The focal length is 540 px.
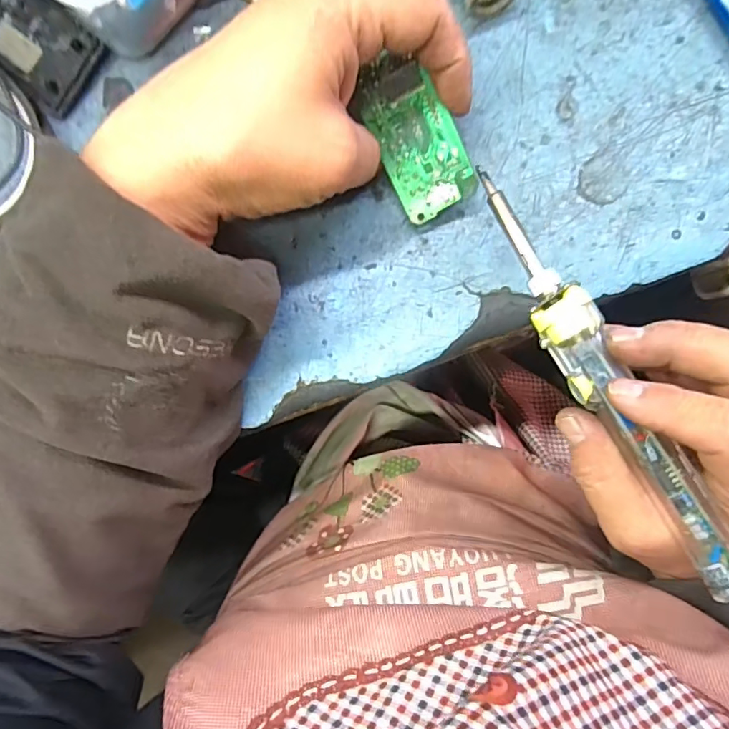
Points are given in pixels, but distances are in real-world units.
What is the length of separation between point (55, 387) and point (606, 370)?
0.22 meters

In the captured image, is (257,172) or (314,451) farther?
(314,451)

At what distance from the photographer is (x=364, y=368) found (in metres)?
0.29

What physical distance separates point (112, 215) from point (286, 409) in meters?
0.13

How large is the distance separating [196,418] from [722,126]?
30.0cm

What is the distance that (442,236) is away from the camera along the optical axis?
11.46 inches

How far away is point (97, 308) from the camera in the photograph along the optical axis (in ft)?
0.68

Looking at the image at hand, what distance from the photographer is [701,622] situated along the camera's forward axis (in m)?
0.24

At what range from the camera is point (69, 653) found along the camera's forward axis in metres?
0.23

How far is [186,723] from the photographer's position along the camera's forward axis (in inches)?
7.59

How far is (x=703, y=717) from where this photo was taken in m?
0.17

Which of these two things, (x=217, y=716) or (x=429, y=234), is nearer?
(x=217, y=716)

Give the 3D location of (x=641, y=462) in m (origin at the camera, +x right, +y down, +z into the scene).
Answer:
(0.119, 0.044, 0.224)

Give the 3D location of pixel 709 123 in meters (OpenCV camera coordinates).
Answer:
(0.175, -0.120, 0.284)

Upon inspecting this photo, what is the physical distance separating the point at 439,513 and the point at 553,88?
23.5 centimetres

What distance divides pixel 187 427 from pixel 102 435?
0.04 metres

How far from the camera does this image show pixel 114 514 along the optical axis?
0.774ft

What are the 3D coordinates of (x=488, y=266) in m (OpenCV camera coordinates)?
(0.065, -0.049, 0.288)

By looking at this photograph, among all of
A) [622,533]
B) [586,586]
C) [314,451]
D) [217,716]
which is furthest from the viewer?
[314,451]

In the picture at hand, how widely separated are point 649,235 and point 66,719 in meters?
0.35

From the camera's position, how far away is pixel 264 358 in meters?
0.29

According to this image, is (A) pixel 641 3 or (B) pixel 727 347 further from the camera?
(A) pixel 641 3

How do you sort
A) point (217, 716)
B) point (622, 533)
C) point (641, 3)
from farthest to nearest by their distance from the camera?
point (641, 3) → point (622, 533) → point (217, 716)
